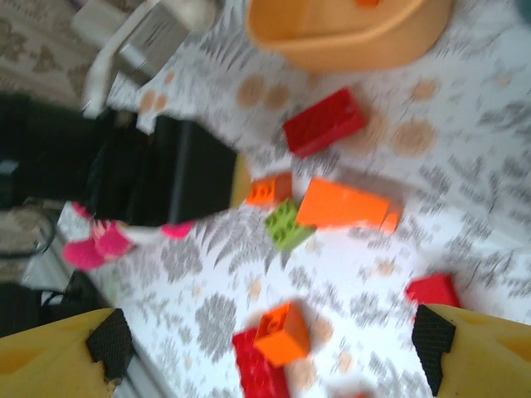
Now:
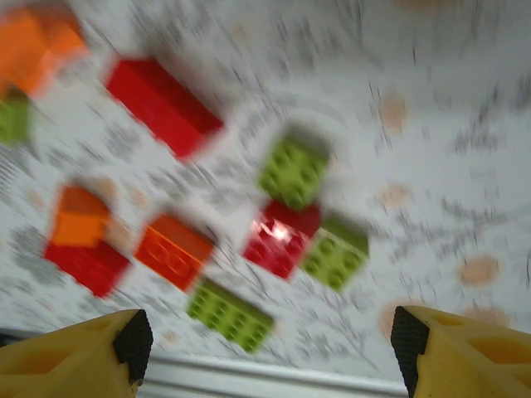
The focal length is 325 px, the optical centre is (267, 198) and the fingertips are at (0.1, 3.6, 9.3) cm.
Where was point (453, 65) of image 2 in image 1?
out of view
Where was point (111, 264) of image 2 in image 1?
[278, 394]
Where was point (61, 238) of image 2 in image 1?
[261, 344]
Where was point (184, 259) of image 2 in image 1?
out of view
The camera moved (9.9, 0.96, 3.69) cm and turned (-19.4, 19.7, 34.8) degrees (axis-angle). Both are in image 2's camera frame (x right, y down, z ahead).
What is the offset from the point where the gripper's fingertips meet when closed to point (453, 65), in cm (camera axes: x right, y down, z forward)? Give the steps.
Same point in image 1: out of view, so can't triangulate
Depth by eye ≈ 15.5 cm
Right of the camera ≈ 9.0 cm
Down from the camera ≈ -6.5 cm
Offset = (right, down, depth) - fingertips = (9.0, -6.5, 15.5) - (0.1, 3.6, 9.3) = (8.9, -10.1, 6.2) cm
Between the fingers? no
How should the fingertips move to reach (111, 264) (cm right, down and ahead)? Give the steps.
Same point in image 1: (278, 394)
Lens distortion: small
With the camera's turn undone = (278, 394) rotated by (19.4, -19.7, -34.8) degrees = (243, 266)
Parallax in x = 243 - 111 = 132 px
Pixels from centre = 243 - 267 = -24 px
Depth = (focal length · move right - pixels from centre · move ahead) / parallax = (325 · 9.9 - (-24) · 3.69) / 132 = (3217.5 - (-88.56)) / 132 = 3306.06 / 132 = 25.0 cm
Right of the camera ≈ -12.2 cm
Down from the camera ≈ 5.1 cm
Offset = (right, down, depth) - fingertips = (-12.2, 5.1, 25.0) - (0.1, 3.6, 9.3) = (-12.3, 1.5, 15.7) cm
Between the fingers? no
